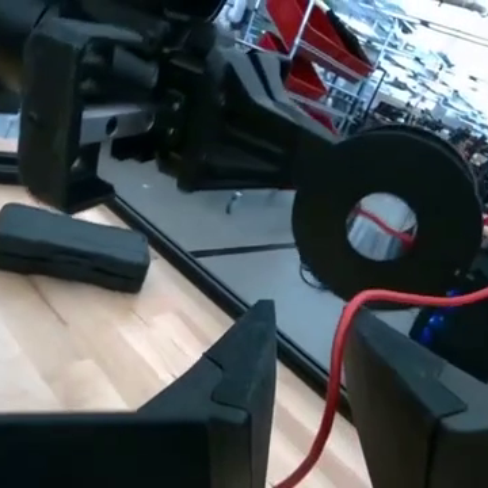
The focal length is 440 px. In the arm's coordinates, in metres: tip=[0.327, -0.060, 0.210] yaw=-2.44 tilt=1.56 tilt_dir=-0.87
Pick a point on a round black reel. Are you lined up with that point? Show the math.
Round black reel: pixel (397, 161)
Spot straight below the gripper: below the picture
Offset right in the picture ≈ 0.022 m
Offset up in the picture ≈ 0.052 m
Picture right, in the arm's axes = (cos(yaw), sin(yaw)) = (cos(-2.44), sin(-2.44)) = (-0.764, -0.645)
Picture up, in the arm's axes = (-sin(yaw), cos(yaw)) = (0.645, -0.764)
Move = offset right × picture right + offset up × picture up = 0.022 × (-0.764, -0.645) + 0.052 × (0.645, -0.764) = (0.017, -0.054) m
New position = tip + move = (0.327, -0.060) + (0.017, -0.054) = (0.344, -0.114) m
Distance to move = √(0.017² + (-0.054)²) = 0.057 m
Lined up (within 0.02 m)? 0.057 ≥ 0.02, so no
